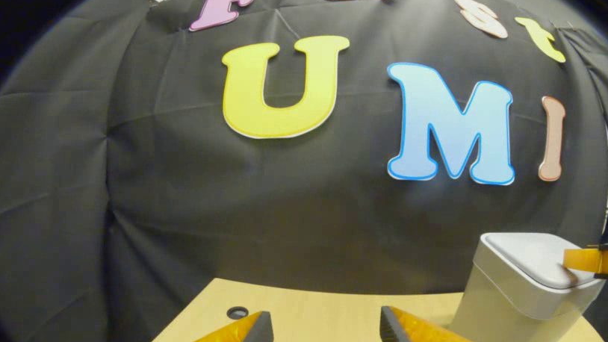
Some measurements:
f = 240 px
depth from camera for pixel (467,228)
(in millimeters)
521 mm.
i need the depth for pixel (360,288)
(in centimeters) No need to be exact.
57 cm.
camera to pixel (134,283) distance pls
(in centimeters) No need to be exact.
67 cm.
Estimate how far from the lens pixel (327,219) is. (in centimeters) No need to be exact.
58 cm.
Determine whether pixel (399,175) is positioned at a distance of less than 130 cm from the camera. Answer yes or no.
Yes.
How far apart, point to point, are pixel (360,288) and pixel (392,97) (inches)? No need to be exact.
23 in.
